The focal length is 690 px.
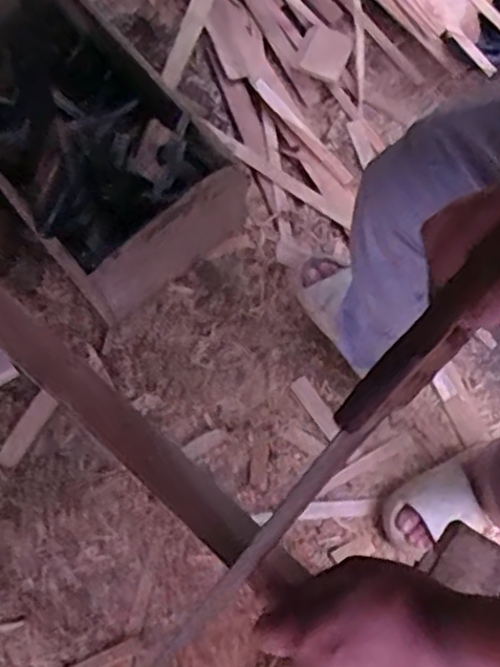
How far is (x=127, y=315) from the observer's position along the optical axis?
128.5cm

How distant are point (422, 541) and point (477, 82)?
2.937ft

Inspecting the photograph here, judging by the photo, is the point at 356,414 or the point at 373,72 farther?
the point at 373,72

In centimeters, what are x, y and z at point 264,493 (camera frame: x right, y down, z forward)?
(2.5, 27.2, 118.1)

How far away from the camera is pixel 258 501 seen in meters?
1.175

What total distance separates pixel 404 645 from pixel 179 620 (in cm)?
78.9

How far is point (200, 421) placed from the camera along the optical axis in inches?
48.76

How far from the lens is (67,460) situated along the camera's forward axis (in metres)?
1.218

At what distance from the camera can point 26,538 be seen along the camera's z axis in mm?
1178

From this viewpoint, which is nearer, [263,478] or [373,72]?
[263,478]

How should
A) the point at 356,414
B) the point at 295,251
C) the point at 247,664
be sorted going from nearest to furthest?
the point at 356,414, the point at 247,664, the point at 295,251

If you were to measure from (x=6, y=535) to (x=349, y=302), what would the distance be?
693 millimetres

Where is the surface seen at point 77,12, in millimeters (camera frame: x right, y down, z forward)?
(-356, -663, 1444)

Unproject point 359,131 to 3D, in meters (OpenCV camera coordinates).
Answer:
(0.222, -0.411, 1.403)

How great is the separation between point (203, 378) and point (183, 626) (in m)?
0.418

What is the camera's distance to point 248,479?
1197 mm

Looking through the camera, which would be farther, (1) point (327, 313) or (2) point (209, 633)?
(1) point (327, 313)

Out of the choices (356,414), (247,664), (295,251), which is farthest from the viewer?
(295,251)

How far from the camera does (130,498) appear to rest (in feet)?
3.865

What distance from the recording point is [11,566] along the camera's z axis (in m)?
1.165

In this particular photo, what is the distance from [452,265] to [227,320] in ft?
2.996

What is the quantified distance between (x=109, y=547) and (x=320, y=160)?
2.703 ft

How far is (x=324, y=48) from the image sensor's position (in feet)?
4.674
